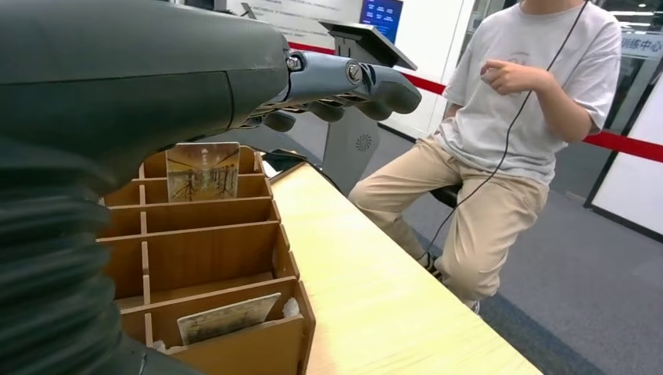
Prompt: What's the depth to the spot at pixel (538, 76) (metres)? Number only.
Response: 0.694

